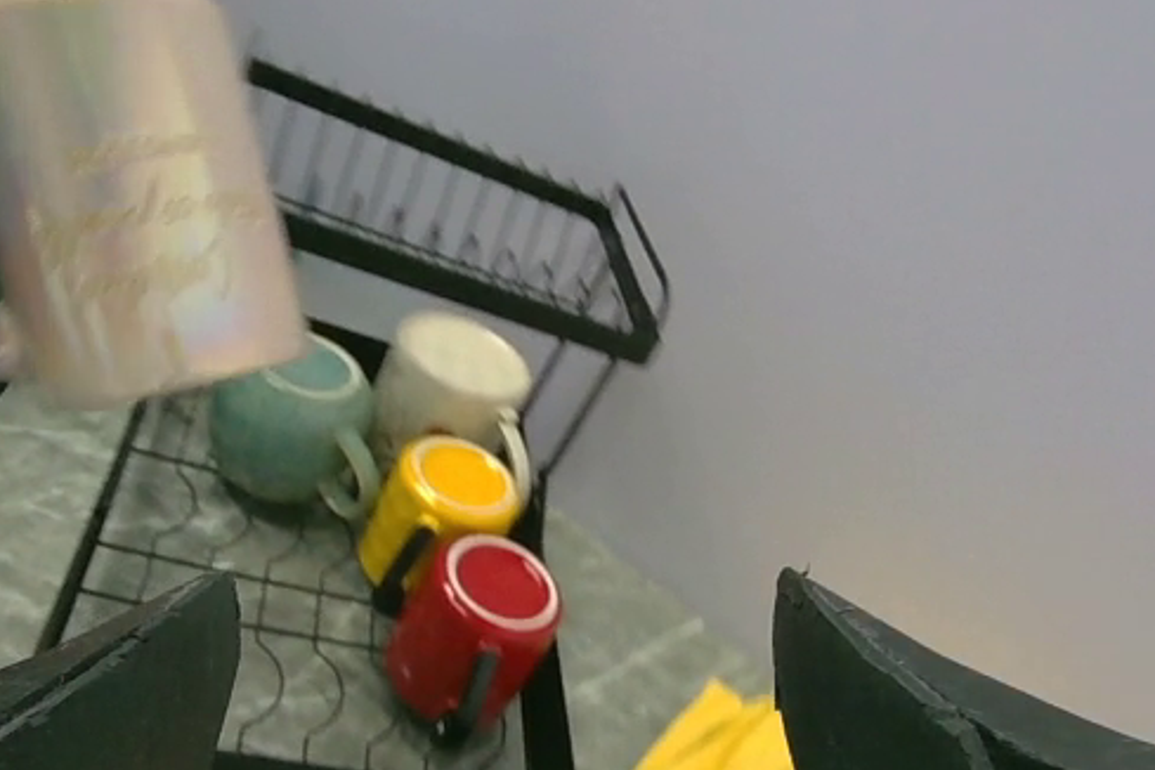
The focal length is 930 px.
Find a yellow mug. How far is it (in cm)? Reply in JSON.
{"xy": [449, 487], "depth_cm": 58.7}
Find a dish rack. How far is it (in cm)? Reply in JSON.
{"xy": [386, 197], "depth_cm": 78.9}
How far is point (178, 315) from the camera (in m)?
0.261
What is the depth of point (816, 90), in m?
0.604
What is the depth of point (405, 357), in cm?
64.1
